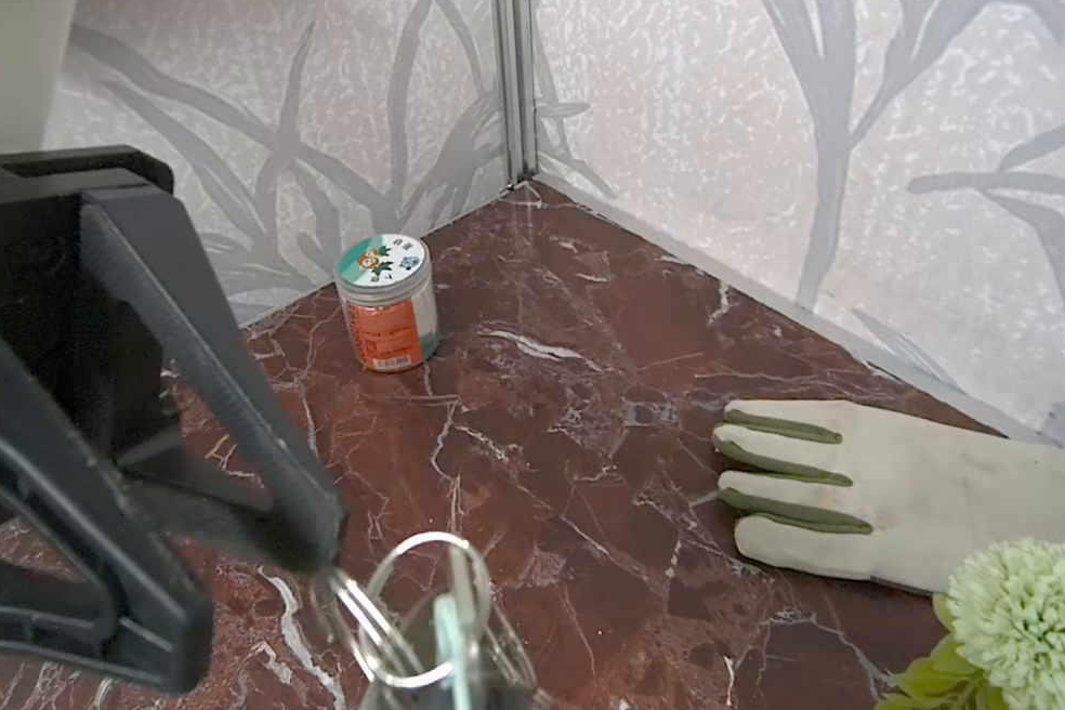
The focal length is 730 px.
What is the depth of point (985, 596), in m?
0.287
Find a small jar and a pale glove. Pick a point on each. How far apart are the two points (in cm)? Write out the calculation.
Small jar: pixel (384, 273), depth ≈ 61.9 cm
Pale glove: pixel (882, 494), depth ≈ 49.0 cm
Difference in the image plane ≈ 37.6 cm
Depth difference = 61.9 − 49.0 = 12.9 cm
Total distance = √(difference in the image plane² + depth difference²) = √(37.6² + 12.9²) = 39.8 cm
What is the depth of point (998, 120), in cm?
49.8
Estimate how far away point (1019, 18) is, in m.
0.465
